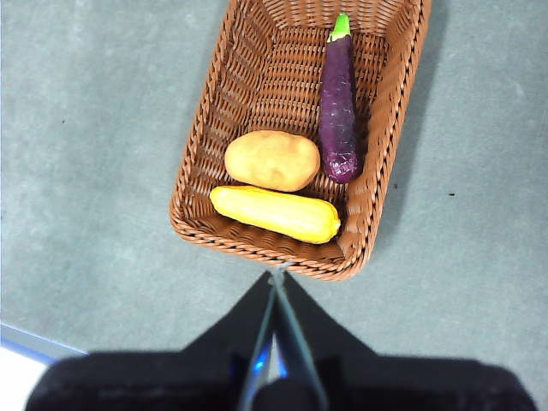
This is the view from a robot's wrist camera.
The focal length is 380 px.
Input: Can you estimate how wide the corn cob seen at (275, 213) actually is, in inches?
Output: 1.5 inches
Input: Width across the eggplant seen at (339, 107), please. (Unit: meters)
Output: 0.032 meters
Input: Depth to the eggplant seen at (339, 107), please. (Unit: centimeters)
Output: 36.5 centimeters
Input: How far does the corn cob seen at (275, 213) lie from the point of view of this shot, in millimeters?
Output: 357 millimeters
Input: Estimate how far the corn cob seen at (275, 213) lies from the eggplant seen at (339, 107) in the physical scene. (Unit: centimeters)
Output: 11.7 centimeters
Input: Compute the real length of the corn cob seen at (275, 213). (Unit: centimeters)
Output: 12.6 centimeters
